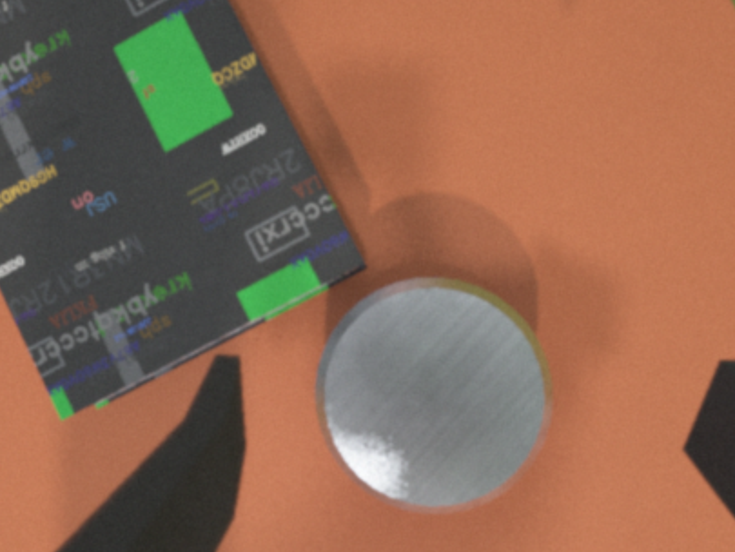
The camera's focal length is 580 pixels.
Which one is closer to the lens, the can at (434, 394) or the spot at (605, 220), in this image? the can at (434, 394)
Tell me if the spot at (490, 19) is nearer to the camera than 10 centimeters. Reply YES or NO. NO
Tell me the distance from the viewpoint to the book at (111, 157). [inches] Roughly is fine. 9 inches
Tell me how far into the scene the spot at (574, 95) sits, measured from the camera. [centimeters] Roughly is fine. 25 centimeters
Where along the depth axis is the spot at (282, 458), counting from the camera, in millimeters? 241 millimeters
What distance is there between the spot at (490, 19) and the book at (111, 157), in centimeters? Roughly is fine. 16 centimeters
